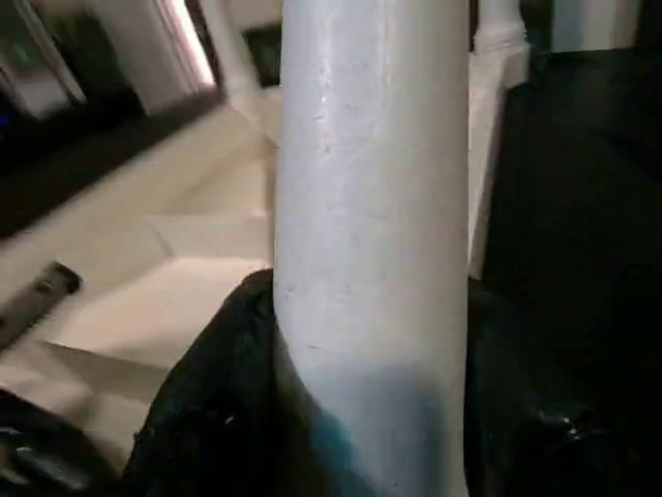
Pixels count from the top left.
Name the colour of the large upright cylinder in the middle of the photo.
White, with a bluish patch near the bottom

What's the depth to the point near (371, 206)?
7.1 centimeters

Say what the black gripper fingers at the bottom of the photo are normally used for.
Gripping and holding objects

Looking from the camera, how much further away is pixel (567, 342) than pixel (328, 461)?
13.0 centimeters

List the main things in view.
A thick upright cylinder, black gripper fingers, a pale structure with recessed sections, more posts behind it and a dark area on the right.

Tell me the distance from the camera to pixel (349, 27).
7.2 centimeters

